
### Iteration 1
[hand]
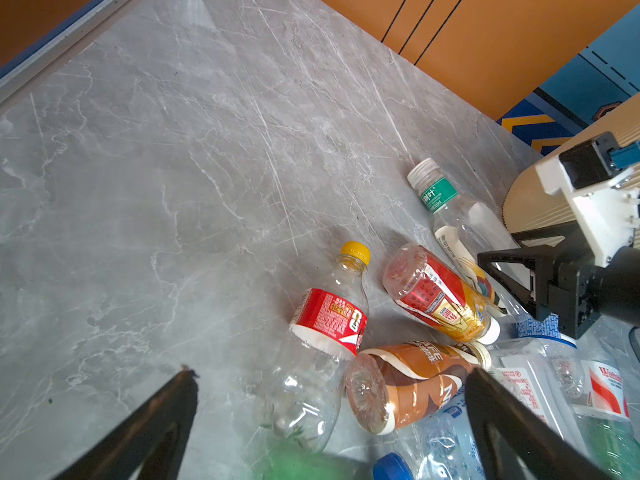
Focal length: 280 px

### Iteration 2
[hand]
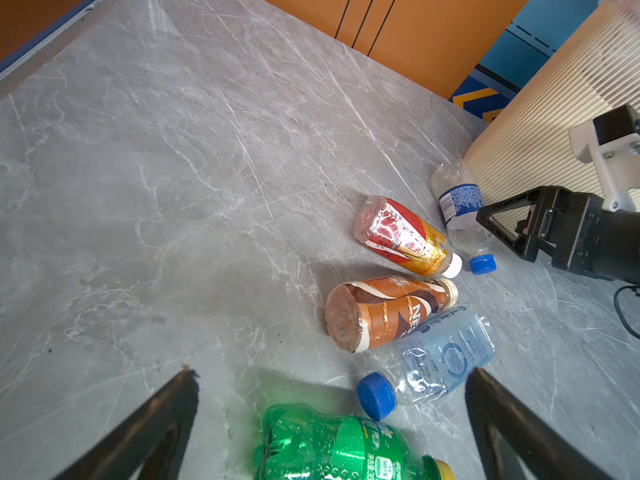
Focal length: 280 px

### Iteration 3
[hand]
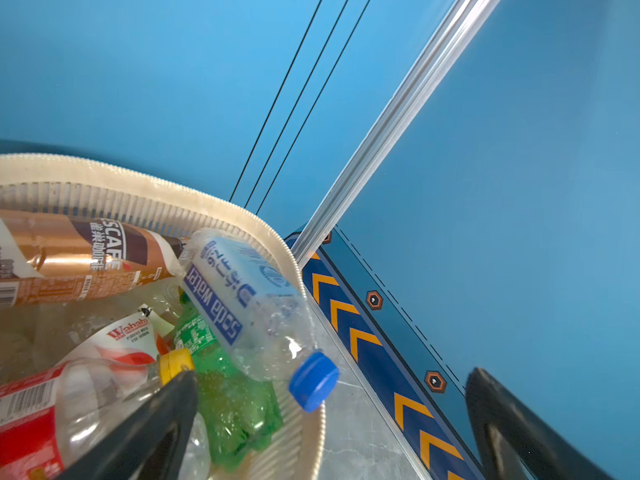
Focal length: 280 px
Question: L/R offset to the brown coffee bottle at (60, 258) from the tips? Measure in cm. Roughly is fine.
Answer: 18 cm left.

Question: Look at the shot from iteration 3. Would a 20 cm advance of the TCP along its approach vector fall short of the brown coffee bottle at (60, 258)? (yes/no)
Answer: No.

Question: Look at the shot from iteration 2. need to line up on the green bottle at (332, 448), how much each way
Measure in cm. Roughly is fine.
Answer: 0 cm right and 13 cm down.

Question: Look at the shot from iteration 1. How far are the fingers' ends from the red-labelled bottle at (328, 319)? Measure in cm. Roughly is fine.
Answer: 13 cm.

